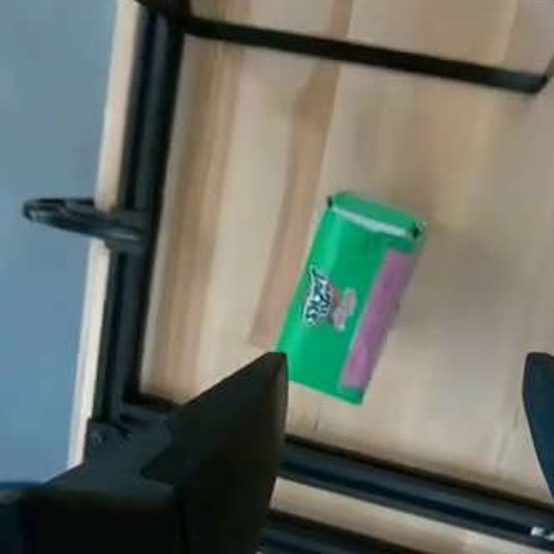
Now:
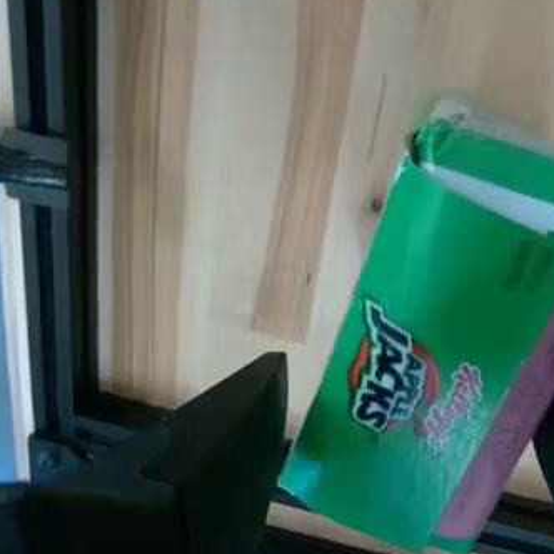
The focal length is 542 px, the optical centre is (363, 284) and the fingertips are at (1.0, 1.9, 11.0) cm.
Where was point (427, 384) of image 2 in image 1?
[333, 298]
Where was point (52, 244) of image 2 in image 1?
[125, 281]
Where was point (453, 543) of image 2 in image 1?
[351, 389]
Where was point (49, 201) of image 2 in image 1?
[129, 250]
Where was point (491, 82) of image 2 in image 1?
[398, 183]
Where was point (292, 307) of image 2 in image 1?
[276, 329]
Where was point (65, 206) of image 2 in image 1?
[139, 254]
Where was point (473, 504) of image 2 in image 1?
[358, 363]
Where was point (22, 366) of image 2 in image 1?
[89, 366]
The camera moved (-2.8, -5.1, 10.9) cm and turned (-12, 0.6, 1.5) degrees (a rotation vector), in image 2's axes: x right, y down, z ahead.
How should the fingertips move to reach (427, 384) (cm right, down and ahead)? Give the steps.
Match in image 1: (333, 298)
Lens distortion: small
With the camera's turn undone = (333, 298) rotated by (12, -0.6, -1.5) degrees = (326, 184)
Shift in y = 184 − 384 = -200 px
Pixels from centre = 184 − 284 = -100 px
Depth = (focal length × move down − pixels from centre × move ahead) / shift = (542 × (-5.1) − (-100) × 10.9) / (-200) = (-2764.2 − (-1090)) / (-200) = -1674.2 / (-200) = 8.4 cm
Right of the camera = (x − centre x) × depth / focal length = (427 − 363) × 8.4 / 542 = 1.0 cm
Down from the camera = (y − centre y) × depth / focal length = (384 − 284) × 8.4 / 542 = 1.5 cm
From the fingertips = (right, down, depth) − fingertips = (1.0, 1.5, 8.4) − (1.0, 1.9, 11.0) = (0.0, -0.4, -2.6) cm
Is that point where the fingertips would close? maybe
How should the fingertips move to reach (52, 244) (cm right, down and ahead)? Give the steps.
Match in image 1: (125, 281)
Lens distortion: small
With the camera's turn undone = (125, 281) rotated by (12, -0.6, -1.5) degrees = (111, 172)
Shift in y = 172 − 244 = -72 px
Pixels from centre = 172 − 284 = -112 px
Depth = (focal length × move down − pixels from centre × move ahead) / shift = (542 × (-5.1) − (-112) × 10.9) / (-72) = (-2764.2 − (-1220.8)) / (-72) = -1543.4 / (-72) = 21.4 cm
Right of the camera = (x − centre x) × depth / focal length = (52 − 363) × 21.4 / 542 = -12.3 cm
Down from the camera = (y − centre y) × depth / focal length = (244 − 284) × 21.4 / 542 = -1.6 cm
From the fingertips = (right, down, depth) − fingertips = (-12.3, -1.6, 21.4) − (1.0, 1.9, 11.0) = (-13.3, -3.5, 10.4) cm
Is that point where the fingertips would close? no
